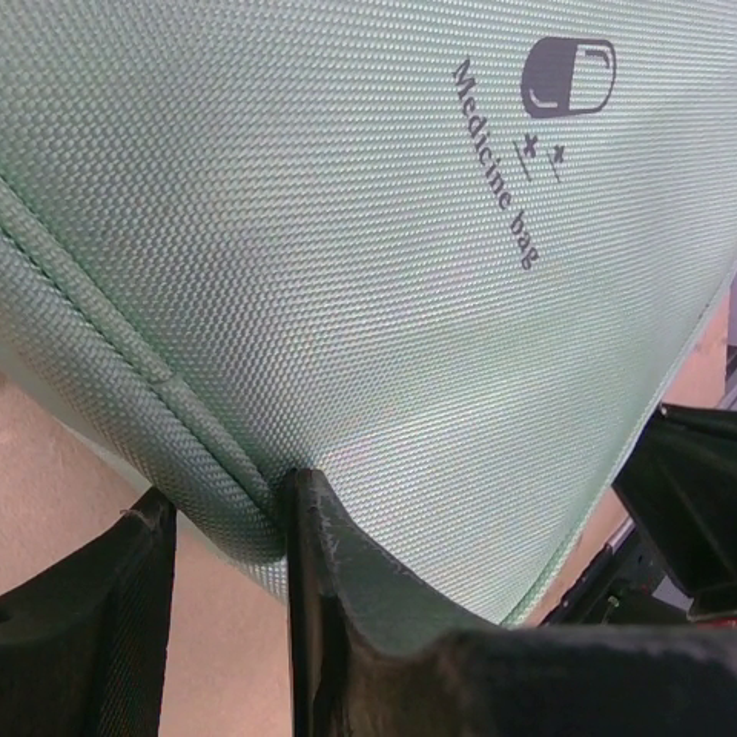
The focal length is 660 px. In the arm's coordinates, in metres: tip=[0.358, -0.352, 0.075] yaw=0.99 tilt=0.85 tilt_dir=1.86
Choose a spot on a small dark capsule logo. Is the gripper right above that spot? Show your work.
Small dark capsule logo: at (567, 77)
Spot straight below the gripper: (242, 486)
Gap right in the picture ~ 0.093 m
Gap up in the picture ~ 0.096 m
Picture right, in the arm's axes = (cos(yaw), sin(yaw)) = (cos(0.99), sin(0.99)) = (0.549, 0.836)
Picture up, in the arm's axes = (-sin(yaw), cos(yaw)) = (-0.836, 0.549)
Move = gap right * picture right + gap up * picture up = 0.093 * (0.549, 0.836) + 0.096 * (-0.836, 0.549) = (-0.029, 0.130) m
Goal = tip + move = (0.358, -0.352) + (-0.029, 0.130) = (0.329, -0.222) m
Distance to move = sqrt((-0.029)**2 + 0.130**2) = 0.133 m
Lined up (within 0.02 m)? 0.133 >= 0.02, so no
